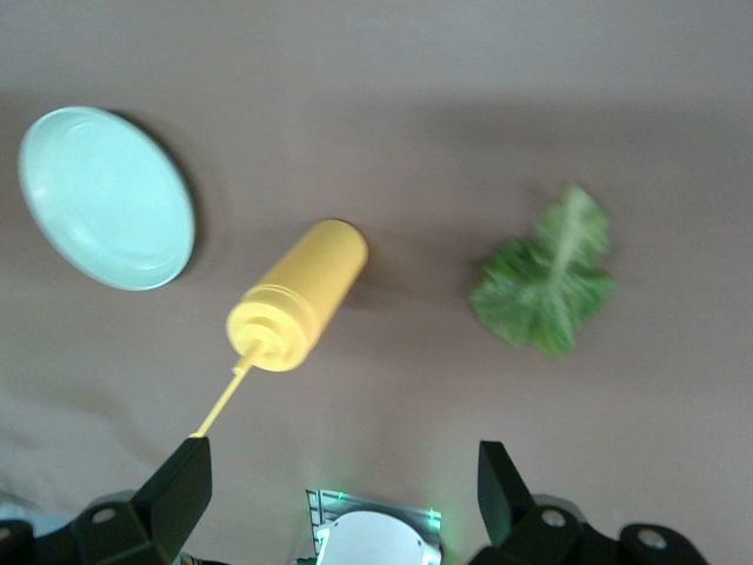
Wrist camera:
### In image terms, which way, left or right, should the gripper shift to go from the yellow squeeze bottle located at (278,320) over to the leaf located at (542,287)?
Right

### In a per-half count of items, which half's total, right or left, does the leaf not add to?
Left

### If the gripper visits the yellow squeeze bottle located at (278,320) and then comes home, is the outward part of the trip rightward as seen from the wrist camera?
No

